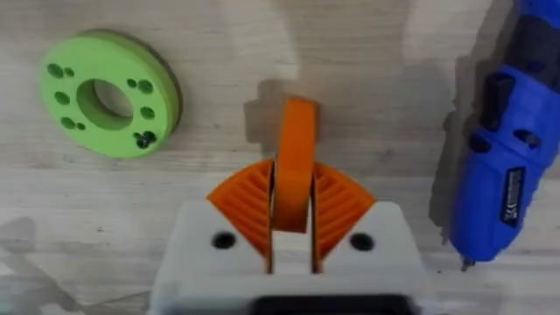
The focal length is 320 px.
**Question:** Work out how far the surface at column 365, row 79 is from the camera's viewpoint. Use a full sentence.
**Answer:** Measured from the camera, the surface at column 365, row 79 is 21.6 cm away.

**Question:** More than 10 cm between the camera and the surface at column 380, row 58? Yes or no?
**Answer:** Yes.

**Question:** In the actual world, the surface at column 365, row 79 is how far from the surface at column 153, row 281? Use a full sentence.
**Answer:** The Euclidean distance from the surface at column 365, row 79 to the surface at column 153, row 281 measures 30.8 cm.

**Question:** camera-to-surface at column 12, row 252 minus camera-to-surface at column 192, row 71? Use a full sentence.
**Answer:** Taking the surface at column 192, row 71 as the reference, the surface at column 12, row 252 is farther away by 12.3 cm.

